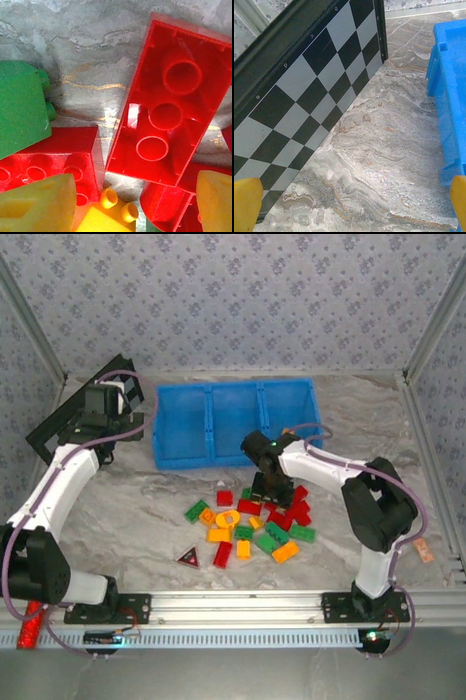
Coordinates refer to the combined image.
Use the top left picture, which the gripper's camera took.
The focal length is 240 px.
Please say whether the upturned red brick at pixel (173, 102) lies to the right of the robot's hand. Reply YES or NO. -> YES
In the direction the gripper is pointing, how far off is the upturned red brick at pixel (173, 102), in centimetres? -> 0.7 centimetres
